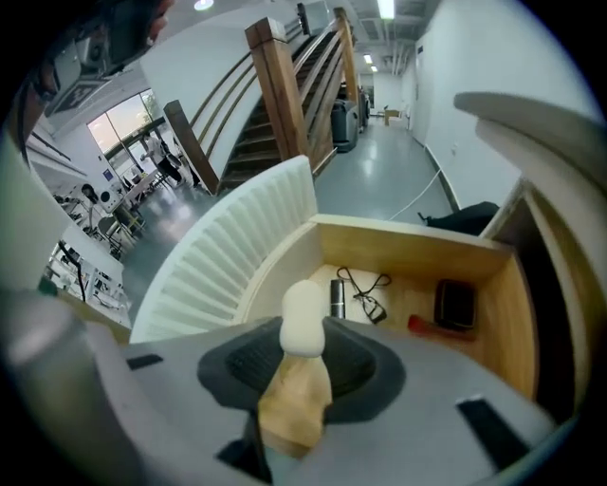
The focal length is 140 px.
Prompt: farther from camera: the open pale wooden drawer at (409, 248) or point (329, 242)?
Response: point (329, 242)

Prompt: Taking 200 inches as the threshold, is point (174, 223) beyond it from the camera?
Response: no

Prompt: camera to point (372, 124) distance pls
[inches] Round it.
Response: 112 inches

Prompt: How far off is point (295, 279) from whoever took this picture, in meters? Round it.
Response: 0.21 meters

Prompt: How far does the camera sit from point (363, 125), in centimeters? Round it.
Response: 248 centimeters

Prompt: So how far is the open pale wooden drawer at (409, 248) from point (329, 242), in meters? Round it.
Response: 0.10 meters

